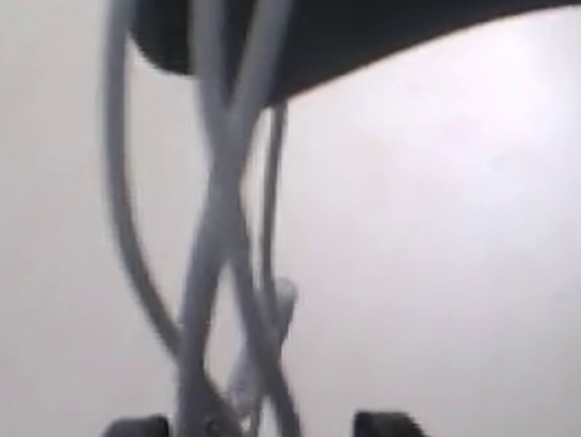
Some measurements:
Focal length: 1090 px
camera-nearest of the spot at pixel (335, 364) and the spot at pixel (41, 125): the spot at pixel (335, 364)
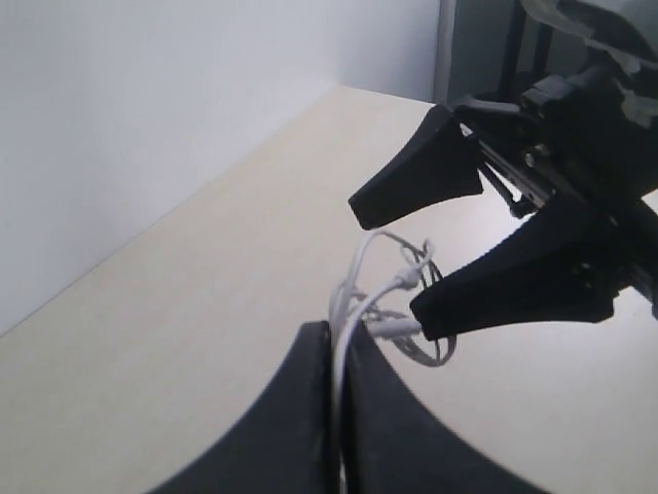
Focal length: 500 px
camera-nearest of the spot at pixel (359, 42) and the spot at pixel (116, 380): the spot at pixel (116, 380)
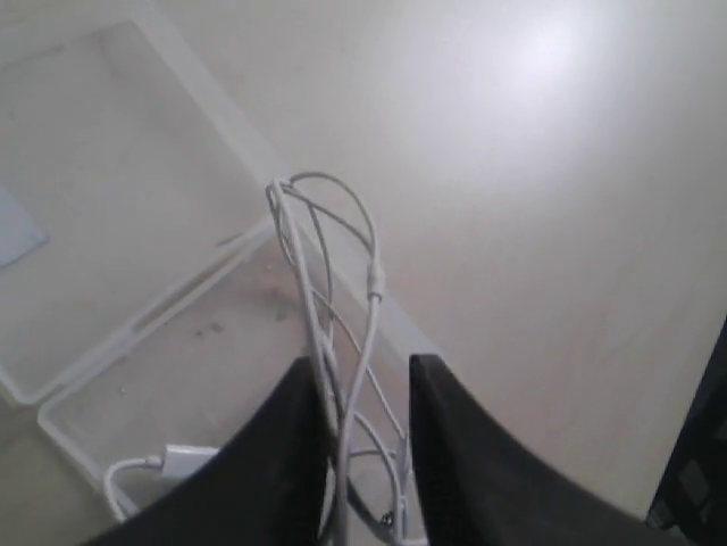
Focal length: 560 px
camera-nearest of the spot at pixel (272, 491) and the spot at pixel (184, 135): the spot at pixel (272, 491)
